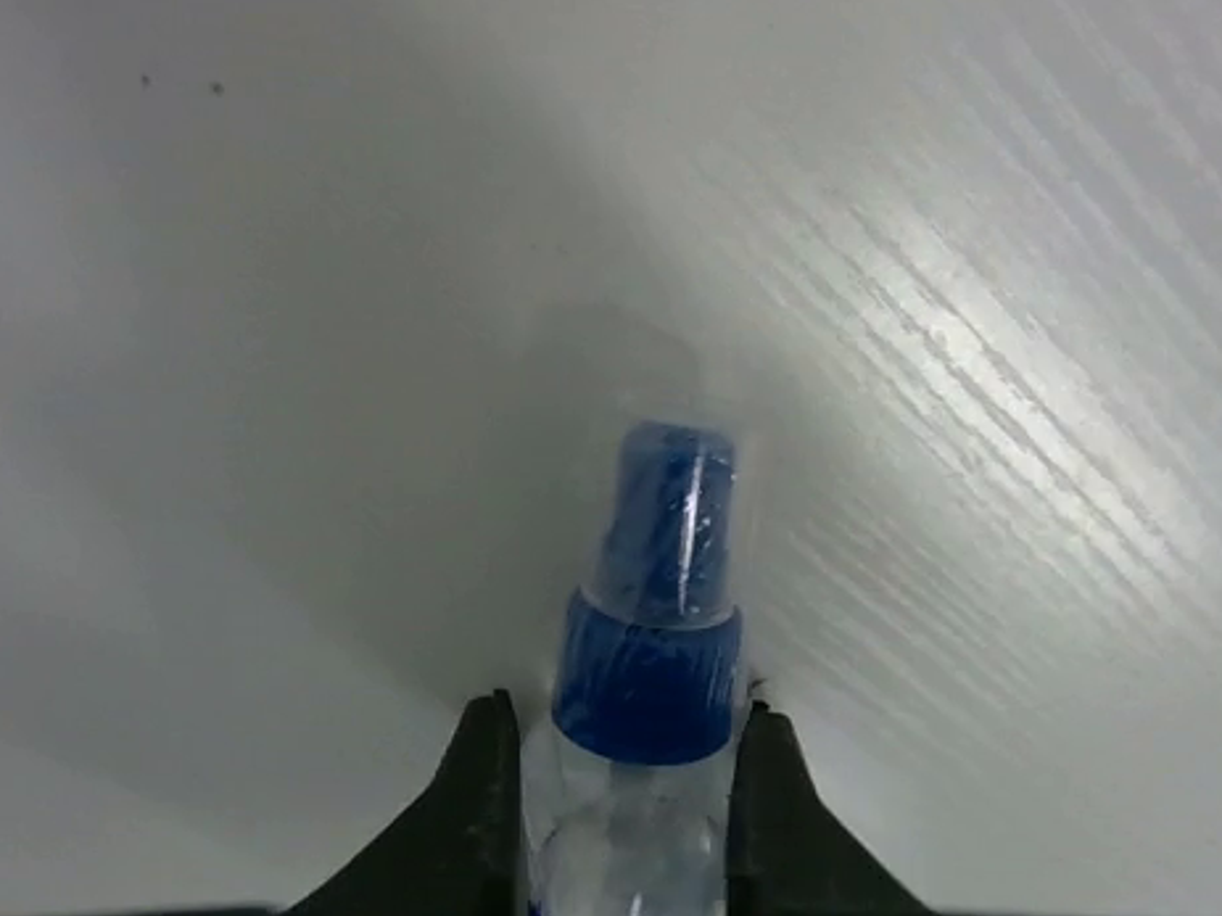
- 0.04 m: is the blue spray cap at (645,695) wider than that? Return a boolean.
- False
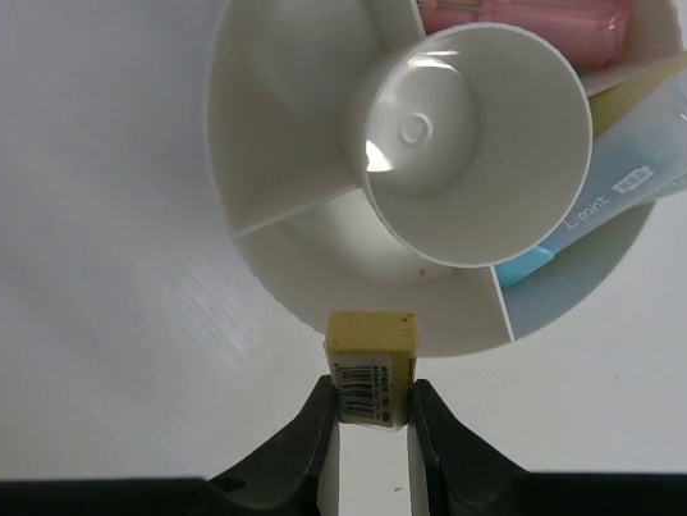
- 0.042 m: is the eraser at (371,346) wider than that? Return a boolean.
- False
